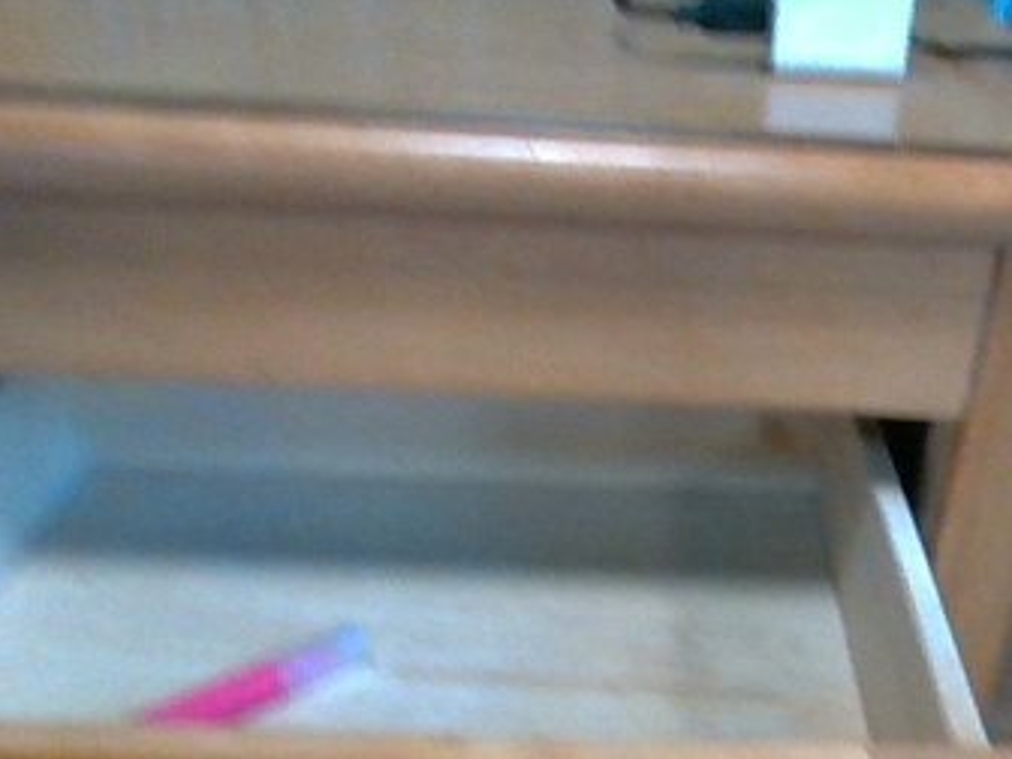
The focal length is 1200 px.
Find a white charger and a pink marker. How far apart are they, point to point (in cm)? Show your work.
White charger: pixel (844, 4), depth ≈ 40.5 cm
Pink marker: pixel (236, 697), depth ≈ 41.4 cm
Gap in the image plane ≈ 31.6 cm
Depth gap = 41.4 - 40.5 = 0.9 cm
Distance = √(gap in the image plane² + depth gap²) = √(31.6² + 0.9²) = 31.6 cm
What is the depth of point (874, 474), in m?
0.436
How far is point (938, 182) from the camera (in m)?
0.347
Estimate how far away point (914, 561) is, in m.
0.395
